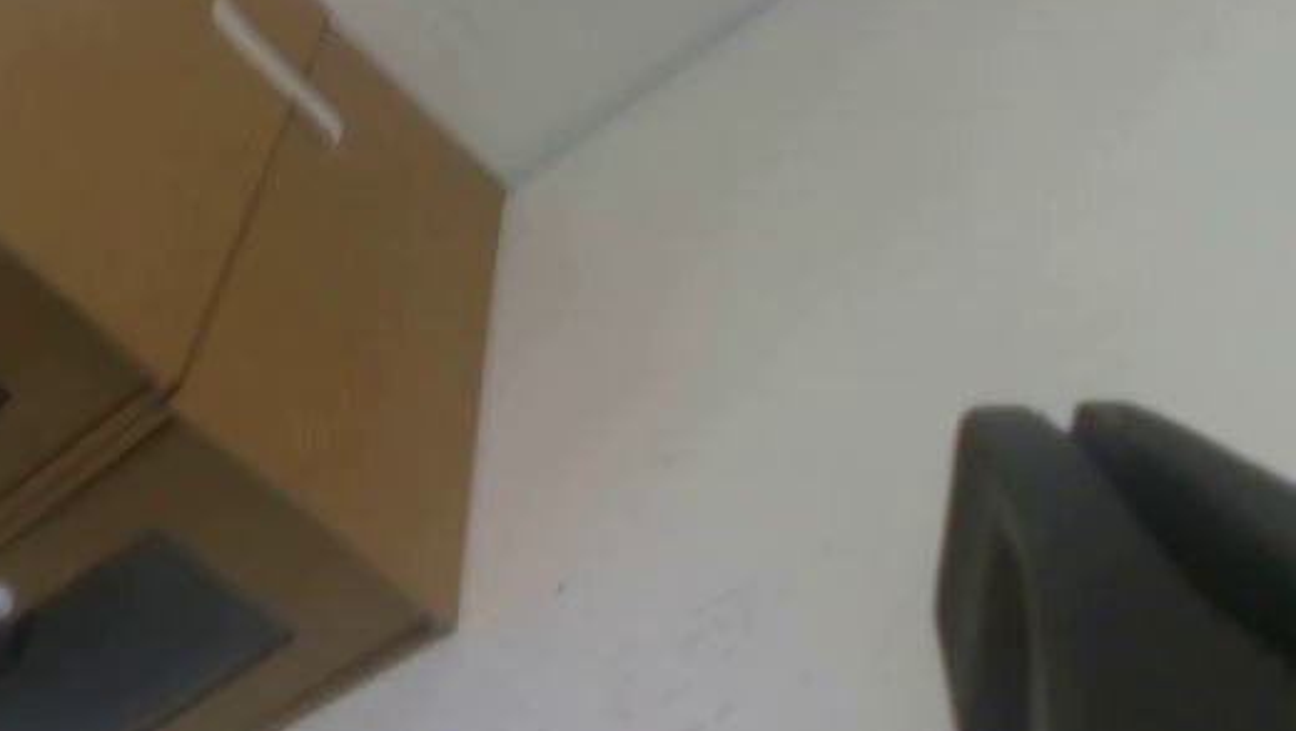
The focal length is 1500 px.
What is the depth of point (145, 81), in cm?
61.1
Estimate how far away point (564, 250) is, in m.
0.76
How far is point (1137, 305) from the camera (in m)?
0.43
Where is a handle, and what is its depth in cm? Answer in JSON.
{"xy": [262, 58], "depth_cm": 70.8}
